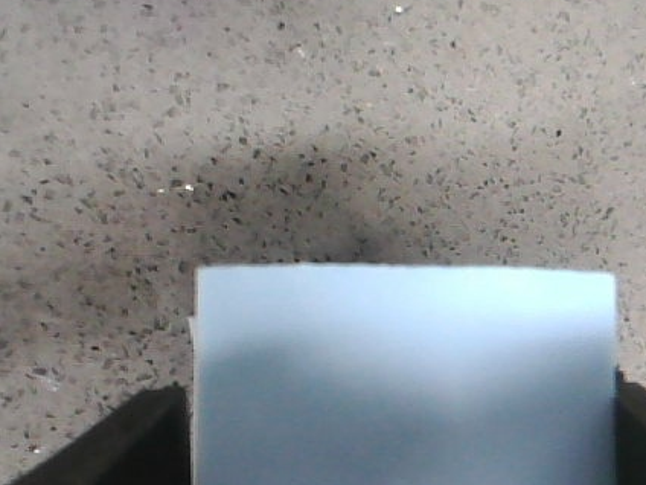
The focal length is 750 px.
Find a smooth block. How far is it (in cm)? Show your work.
Position in the image: (407, 465)
Edges: (198, 462), (613, 462)
Size in the image = 613 − 198 = 415 px
True size ≈ 5.6 cm
Depth = focal length × true size / size in the image = 750 × 5.6 / 415 = 10.1 cm
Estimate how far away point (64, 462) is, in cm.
8.6
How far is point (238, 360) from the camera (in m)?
0.096
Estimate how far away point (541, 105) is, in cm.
24.7
